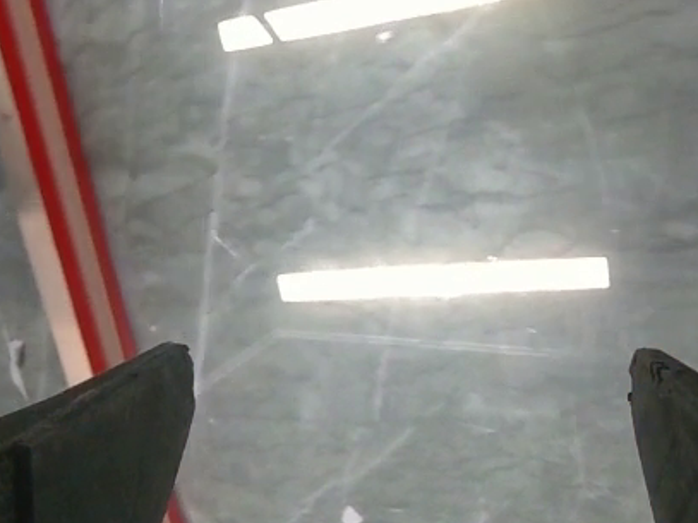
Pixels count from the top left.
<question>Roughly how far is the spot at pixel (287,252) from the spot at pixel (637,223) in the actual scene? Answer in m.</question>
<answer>Estimated: 0.120 metres.</answer>
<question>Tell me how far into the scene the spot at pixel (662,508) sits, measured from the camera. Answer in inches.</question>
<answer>4.8 inches, roughly.</answer>
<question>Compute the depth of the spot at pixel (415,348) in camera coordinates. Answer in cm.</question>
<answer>Roughly 25.1 centimetres from the viewpoint.</answer>
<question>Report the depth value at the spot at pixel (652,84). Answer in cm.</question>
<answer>Looks like 18.6 centimetres.</answer>
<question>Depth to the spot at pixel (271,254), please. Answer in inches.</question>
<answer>10.5 inches, roughly.</answer>
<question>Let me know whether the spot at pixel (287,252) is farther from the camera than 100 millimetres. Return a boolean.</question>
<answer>true</answer>
